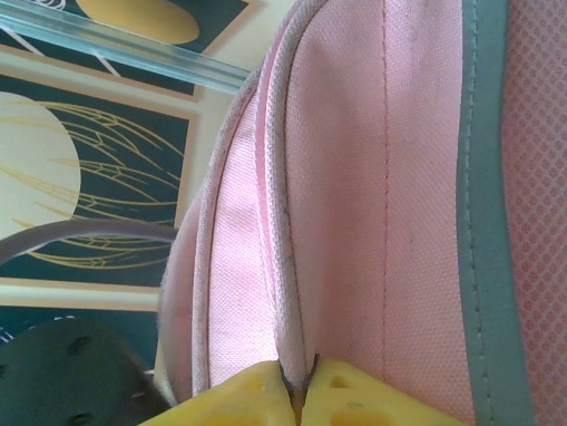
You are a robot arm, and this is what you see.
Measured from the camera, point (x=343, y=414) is 0.068 metres away.
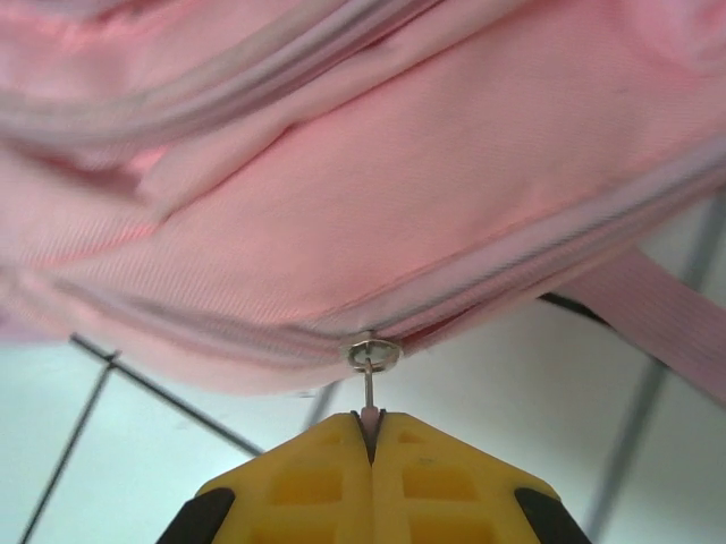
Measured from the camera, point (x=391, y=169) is 0.127 metres away.
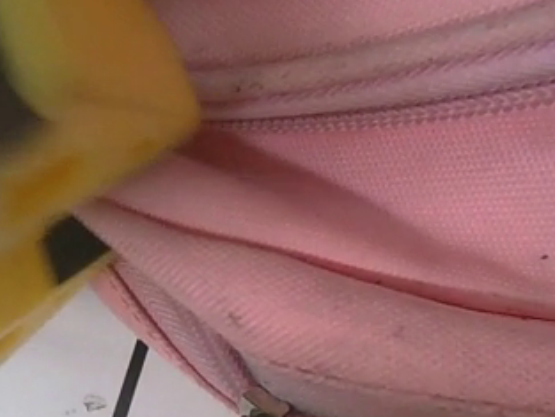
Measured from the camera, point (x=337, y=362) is 0.110 metres away.
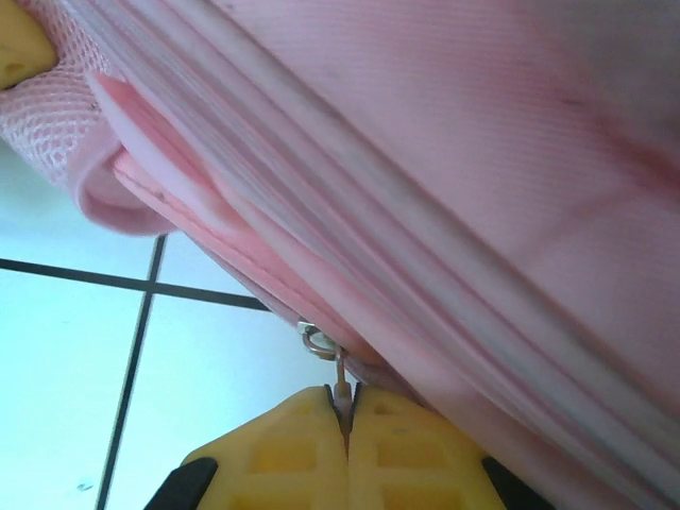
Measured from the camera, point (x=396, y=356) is 0.077 metres away.
